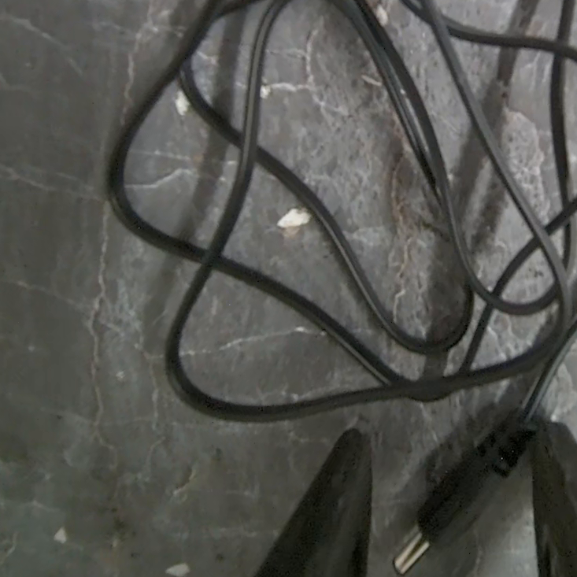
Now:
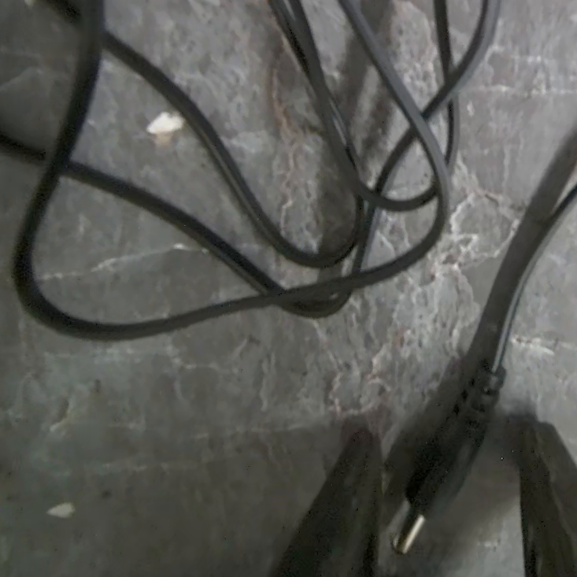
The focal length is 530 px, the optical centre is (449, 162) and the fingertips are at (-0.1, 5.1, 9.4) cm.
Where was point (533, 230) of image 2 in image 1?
out of view
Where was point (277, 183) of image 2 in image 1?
[392, 274]
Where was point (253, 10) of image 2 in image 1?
[377, 119]
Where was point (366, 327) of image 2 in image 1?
[469, 410]
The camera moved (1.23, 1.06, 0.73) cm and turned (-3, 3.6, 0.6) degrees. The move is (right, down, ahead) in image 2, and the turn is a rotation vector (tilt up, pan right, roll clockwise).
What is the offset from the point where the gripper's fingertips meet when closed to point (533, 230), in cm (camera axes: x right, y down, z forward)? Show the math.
Same point in image 1: out of view, so can't triangulate
Depth by eye ≈ 8.9 cm
Right of the camera = (x - centre x) × depth / focal length = (533 - 449) × 8.9 / 530 = 1.4 cm
Down from the camera = (y - centre y) × depth / focal length = (230 - 162) × 8.9 / 530 = 1.1 cm
Offset = (right, down, depth) - fingertips = (1.4, 1.1, 8.9) - (-0.1, 5.1, 9.4) = (1.5, -4.0, -0.5) cm
Would the fingertips close on that exact spot? no
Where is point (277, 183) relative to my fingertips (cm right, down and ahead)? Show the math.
Same point in image 1: (392, 274)
Lens distortion: small
With the camera's turn undone = (392, 274) rotated by (3, -3.6, -0.6) degrees = (360, 247)
Disparity in x = 360 - 277 = 83 px
Pixels from centre = 360 - 449 = -89 px
Depth = (focal length × move right - pixels from centre × move ahead) / disparity = (530 × 1.23 - (-89) × 0.73) / 83 = (651.9 - (-64.97)) / 83 = 716.87 / 83 = 8.6 cm
Right of the camera = (x - centre x) × depth / focal length = (277 - 449) × 8.6 / 530 = -2.8 cm
Down from the camera = (y - centre y) × depth / focal length = (183 - 162) × 8.6 / 530 = 0.3 cm
Offset = (right, down, depth) - fingertips = (-2.8, 0.3, 8.6) - (-0.1, 5.1, 9.4) = (-2.7, -4.8, -0.8) cm
Would the fingertips close on that exact spot? no
